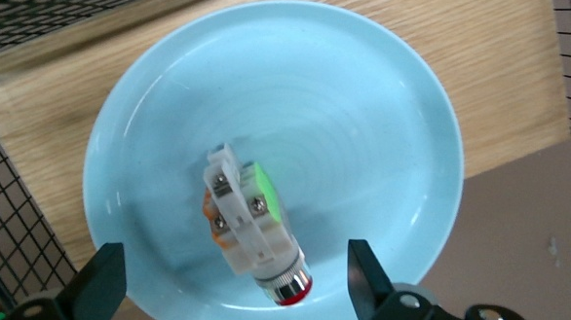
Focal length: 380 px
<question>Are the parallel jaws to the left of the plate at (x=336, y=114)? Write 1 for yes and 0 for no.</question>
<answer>1</answer>
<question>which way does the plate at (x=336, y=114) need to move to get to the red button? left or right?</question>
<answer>Left</answer>
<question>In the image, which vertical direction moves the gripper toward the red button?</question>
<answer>Up</answer>
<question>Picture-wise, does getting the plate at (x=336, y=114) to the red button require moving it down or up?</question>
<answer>Down</answer>
